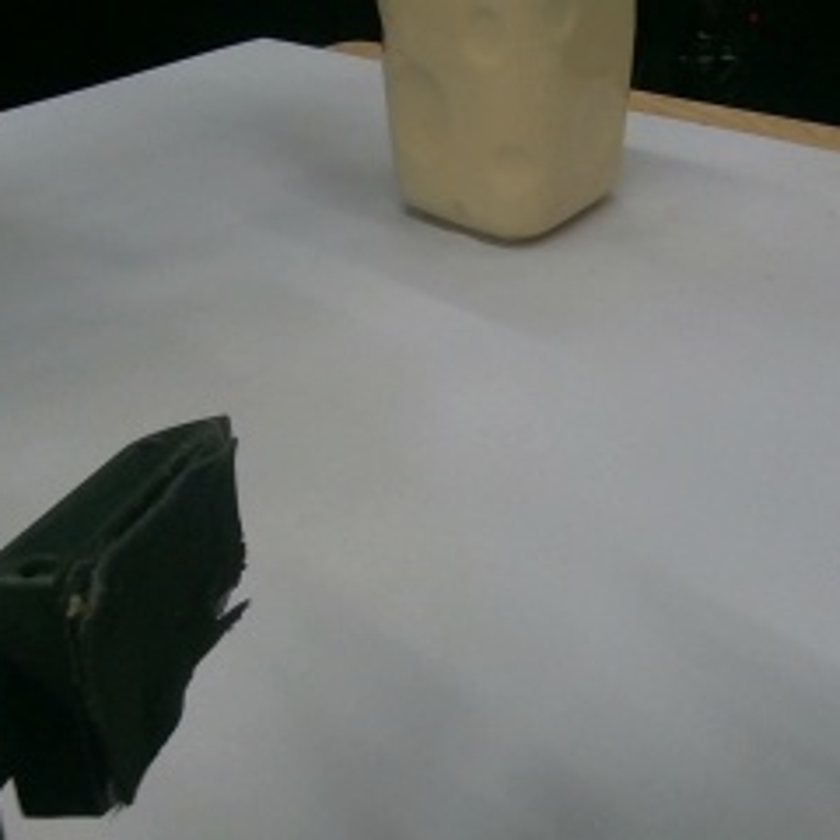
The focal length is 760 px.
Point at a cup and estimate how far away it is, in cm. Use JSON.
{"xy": [509, 106], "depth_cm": 27.8}
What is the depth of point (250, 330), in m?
0.281
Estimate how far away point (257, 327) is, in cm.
28.2
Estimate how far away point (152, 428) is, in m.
0.239
